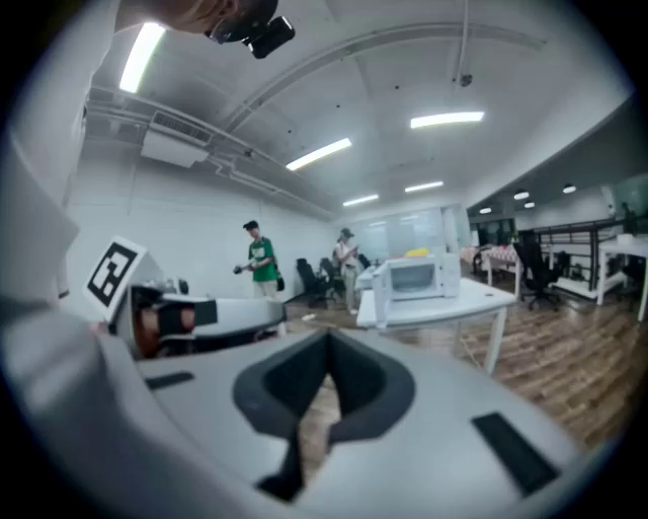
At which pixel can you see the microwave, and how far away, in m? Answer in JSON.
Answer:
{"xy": [420, 276], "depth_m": 1.026}

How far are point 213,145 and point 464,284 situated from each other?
3.694m

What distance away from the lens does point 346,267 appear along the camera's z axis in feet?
8.482

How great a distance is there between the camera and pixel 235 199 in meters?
2.906

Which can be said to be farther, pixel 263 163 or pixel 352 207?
pixel 352 207

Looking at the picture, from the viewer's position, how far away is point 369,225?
6.049 metres

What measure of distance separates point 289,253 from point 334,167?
2.900 m

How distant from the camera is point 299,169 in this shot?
4.046 metres

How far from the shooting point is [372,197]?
485.0cm

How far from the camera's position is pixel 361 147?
11.070 feet

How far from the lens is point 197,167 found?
2168 mm

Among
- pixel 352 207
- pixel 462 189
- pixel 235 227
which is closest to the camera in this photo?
pixel 235 227

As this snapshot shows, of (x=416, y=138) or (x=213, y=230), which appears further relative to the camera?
(x=416, y=138)

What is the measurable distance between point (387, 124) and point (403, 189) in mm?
3240

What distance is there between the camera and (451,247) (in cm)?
464.8

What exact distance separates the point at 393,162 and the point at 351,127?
7.179ft

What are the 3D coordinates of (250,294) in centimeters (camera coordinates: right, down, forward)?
(-161.5, 82.6, 295.3)

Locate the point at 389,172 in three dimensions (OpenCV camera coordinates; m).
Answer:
(2.101, -2.805, 4.649)
